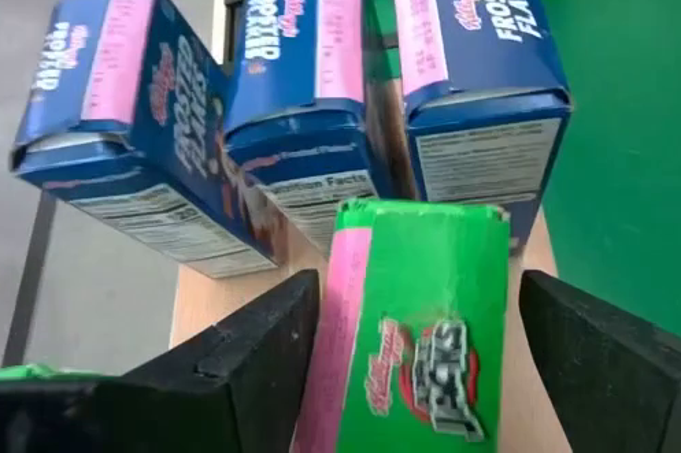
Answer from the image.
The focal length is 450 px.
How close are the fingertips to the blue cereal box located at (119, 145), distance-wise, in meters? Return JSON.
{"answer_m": 0.097}
